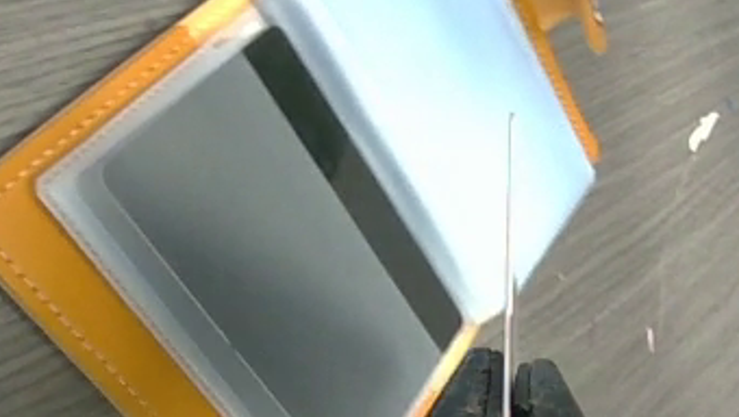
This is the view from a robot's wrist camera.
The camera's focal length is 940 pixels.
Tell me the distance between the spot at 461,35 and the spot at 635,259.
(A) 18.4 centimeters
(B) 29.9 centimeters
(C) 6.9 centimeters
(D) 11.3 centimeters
D
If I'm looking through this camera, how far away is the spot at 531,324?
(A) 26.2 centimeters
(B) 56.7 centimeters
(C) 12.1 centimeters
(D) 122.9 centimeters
A
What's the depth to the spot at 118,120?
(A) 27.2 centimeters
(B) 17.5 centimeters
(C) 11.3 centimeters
B
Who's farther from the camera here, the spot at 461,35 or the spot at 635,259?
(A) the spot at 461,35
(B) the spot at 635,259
B
